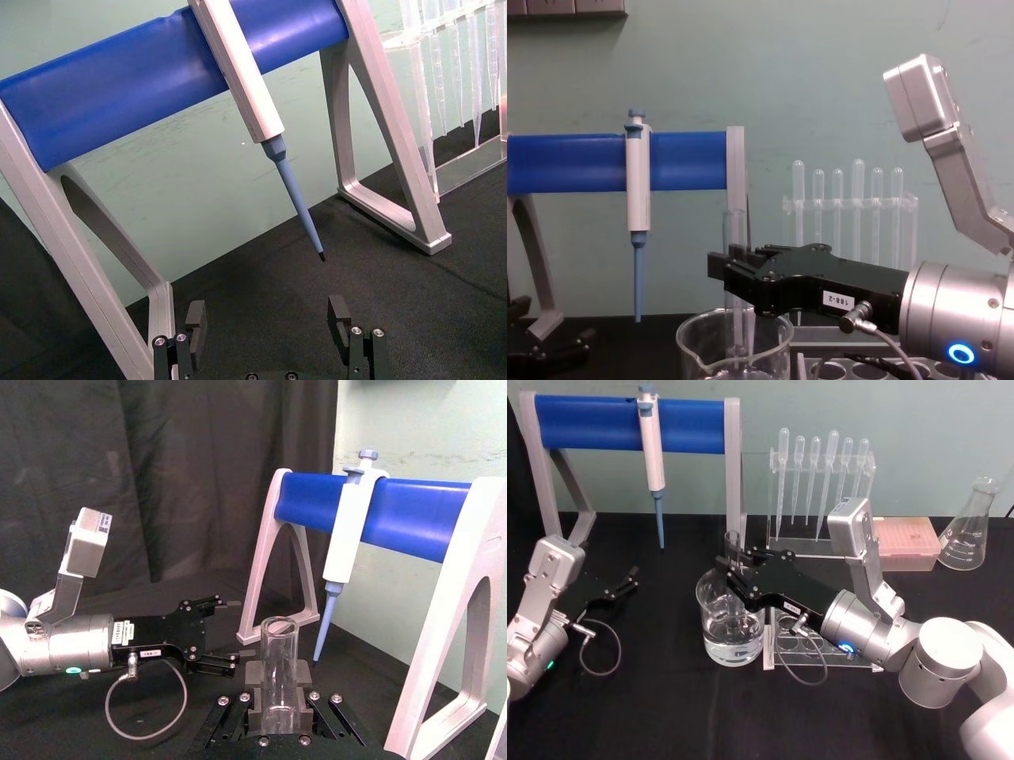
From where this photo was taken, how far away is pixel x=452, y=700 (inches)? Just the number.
15.5
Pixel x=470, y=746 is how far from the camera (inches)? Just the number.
13.3
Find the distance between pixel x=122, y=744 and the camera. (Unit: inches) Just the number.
13.4
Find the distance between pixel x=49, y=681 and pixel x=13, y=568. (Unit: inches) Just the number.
11.8
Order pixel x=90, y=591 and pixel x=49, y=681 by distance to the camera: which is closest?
pixel x=49, y=681
